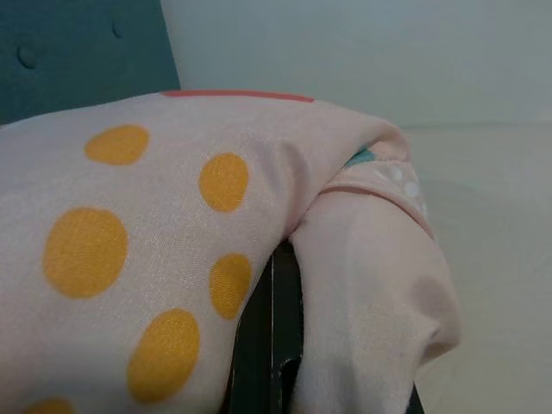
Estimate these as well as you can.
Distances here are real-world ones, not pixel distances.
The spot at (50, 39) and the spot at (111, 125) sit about 45 cm from each other.
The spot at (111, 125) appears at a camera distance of 8 cm.
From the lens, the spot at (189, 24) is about 80 cm away.
